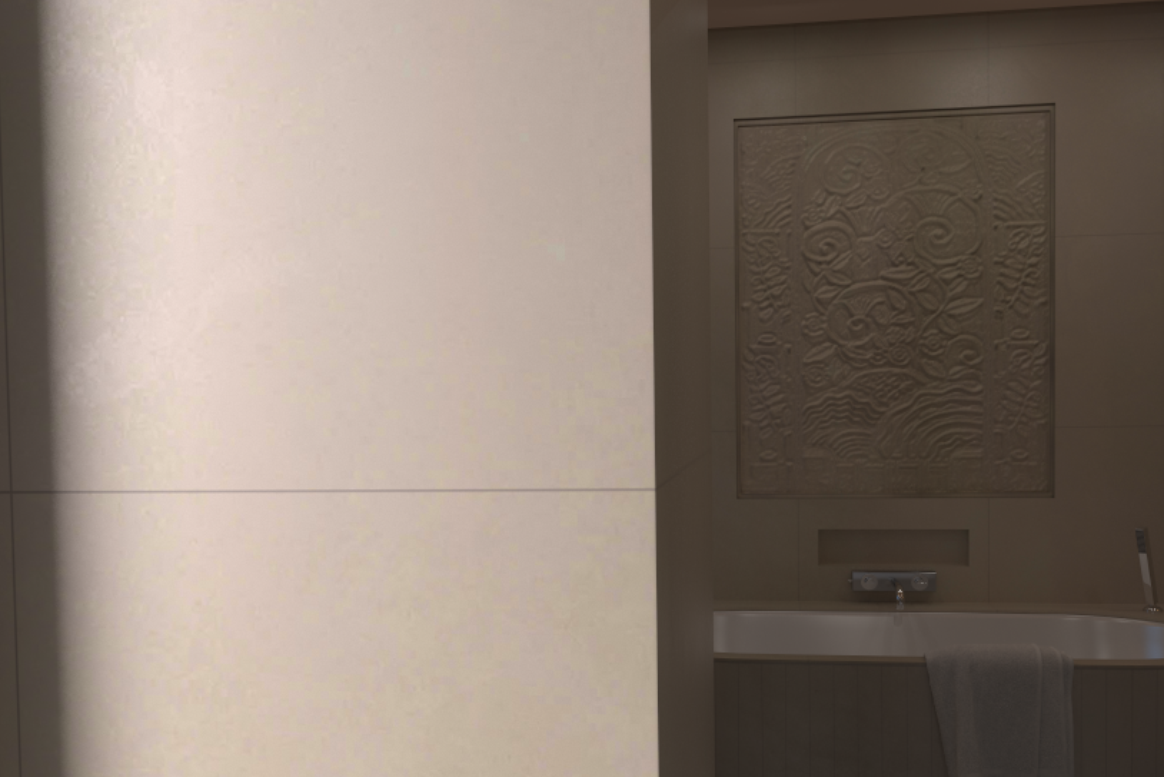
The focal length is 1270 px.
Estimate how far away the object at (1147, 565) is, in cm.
411.0
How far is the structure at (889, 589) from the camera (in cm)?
427.6
